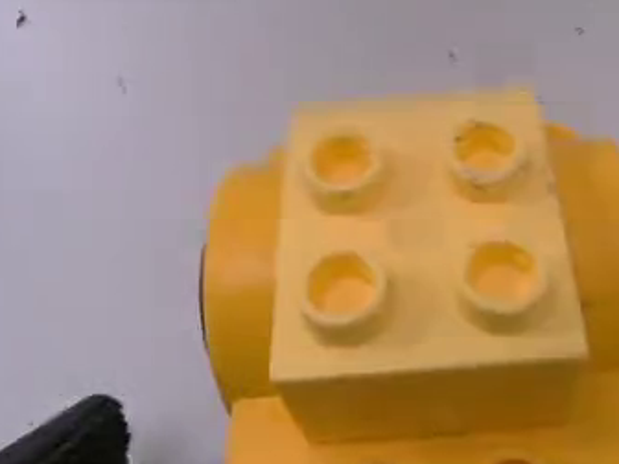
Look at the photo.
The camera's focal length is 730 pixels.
Prompt: Where along the depth axis is point (105, 102), counting from the camera?
Response: 16.0 cm

Prompt: Tell me the distance between point (465, 452) and point (105, 102).
Response: 11.2 cm

Prompt: What depth would a depth sensor at the camera report for the pale brick at (430, 243)?
Response: 8.0 cm

